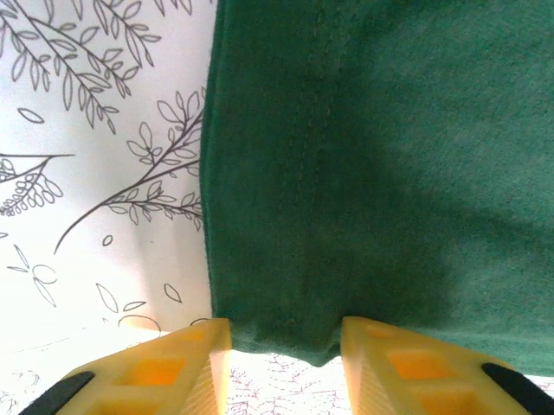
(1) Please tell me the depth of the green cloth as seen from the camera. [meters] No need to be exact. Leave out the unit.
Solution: 0.07
